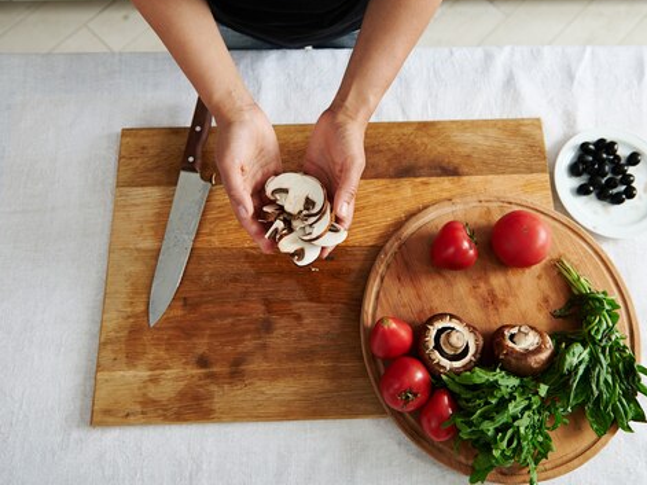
8.9 in of clearance, enough for the green herb bunch seen at [596, 360]? Write 1 for yes and 0 for no.

1

Could you tell me whether the red tomato seen at [521, 239] would fit into a gap 4 in wide? Write 1 for yes and 0 for no.

1

How wide is the kitchen knife seen at [182, 216], so I know how far to open the claw? Answer in inches.

1.5 in

